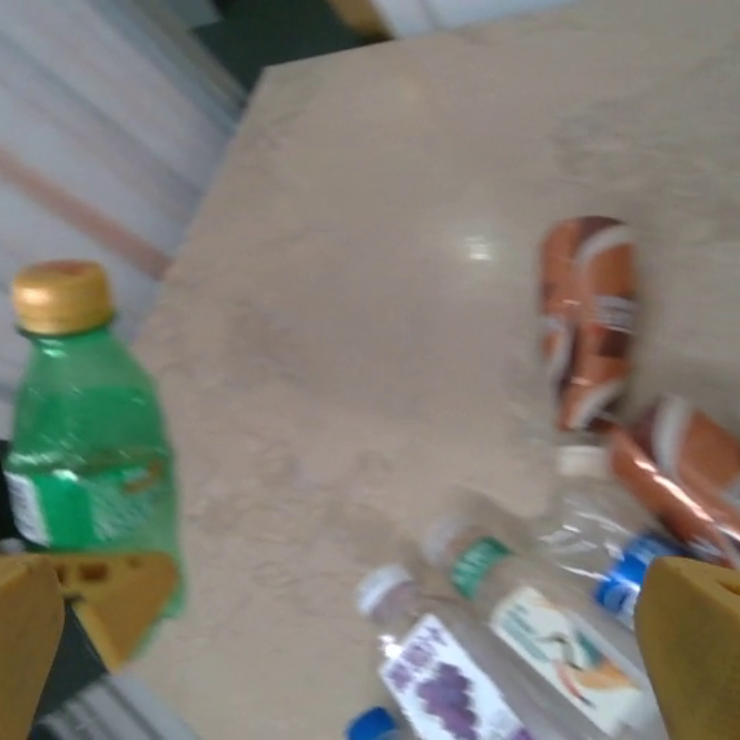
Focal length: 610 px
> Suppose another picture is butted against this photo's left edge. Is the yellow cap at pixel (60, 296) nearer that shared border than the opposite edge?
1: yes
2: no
1: yes
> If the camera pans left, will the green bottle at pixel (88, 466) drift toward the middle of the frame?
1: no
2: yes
2: yes
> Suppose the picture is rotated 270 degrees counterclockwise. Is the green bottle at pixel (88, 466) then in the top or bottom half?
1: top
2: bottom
1: top
